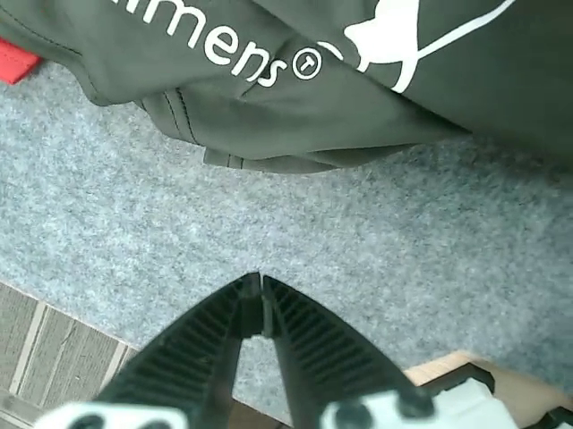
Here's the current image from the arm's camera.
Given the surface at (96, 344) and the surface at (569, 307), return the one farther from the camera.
the surface at (96, 344)

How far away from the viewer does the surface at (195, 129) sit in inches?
7.0 inches

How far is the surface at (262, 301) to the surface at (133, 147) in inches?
4.8 inches

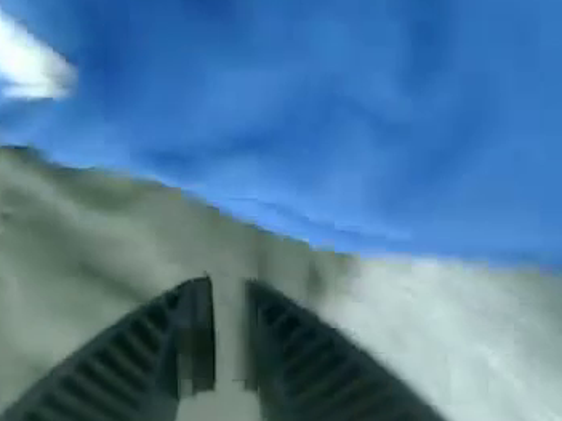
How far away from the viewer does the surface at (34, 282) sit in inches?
8.8 inches

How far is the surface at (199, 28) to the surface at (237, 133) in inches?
1.3 inches

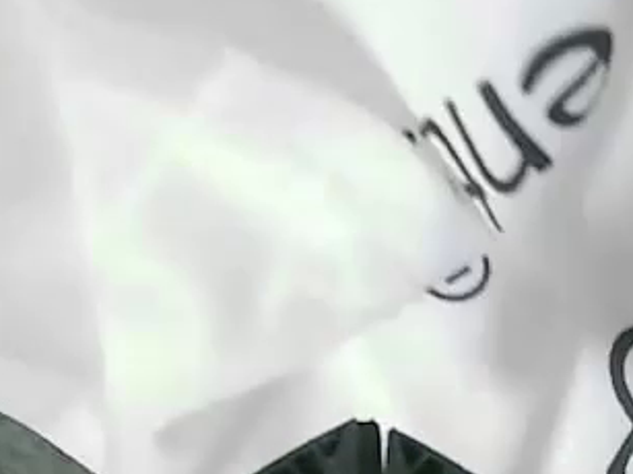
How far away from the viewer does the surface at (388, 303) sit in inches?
6.4 inches

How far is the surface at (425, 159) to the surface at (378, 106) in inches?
0.4 inches

